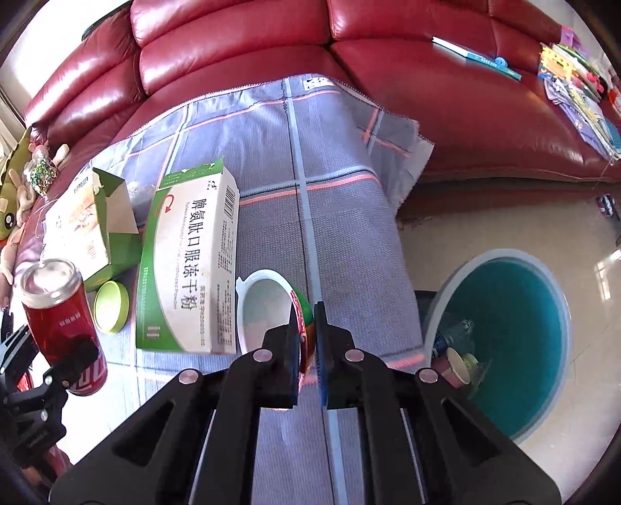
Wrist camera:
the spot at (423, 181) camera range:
16 in
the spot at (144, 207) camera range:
9 in
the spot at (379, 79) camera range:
15 in
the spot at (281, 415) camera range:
5 in
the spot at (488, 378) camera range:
11 in
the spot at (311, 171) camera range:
8 in
